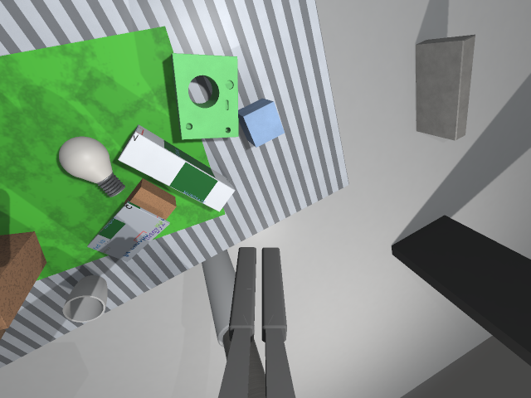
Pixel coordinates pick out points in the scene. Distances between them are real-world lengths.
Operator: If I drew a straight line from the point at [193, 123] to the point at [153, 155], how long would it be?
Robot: approximately 6.7cm
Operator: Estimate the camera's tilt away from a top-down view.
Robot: approximately 33°
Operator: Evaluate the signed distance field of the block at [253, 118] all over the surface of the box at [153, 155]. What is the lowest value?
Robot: approximately 7.2cm
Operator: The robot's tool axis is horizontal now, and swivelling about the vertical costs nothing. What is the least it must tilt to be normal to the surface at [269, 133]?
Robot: approximately 90°
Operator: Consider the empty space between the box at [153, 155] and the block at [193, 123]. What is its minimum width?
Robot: approximately 2.3cm
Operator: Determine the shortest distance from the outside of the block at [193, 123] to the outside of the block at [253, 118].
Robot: approximately 0.8cm
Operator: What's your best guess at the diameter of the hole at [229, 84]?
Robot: approximately 1.1cm
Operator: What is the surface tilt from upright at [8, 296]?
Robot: approximately 0°
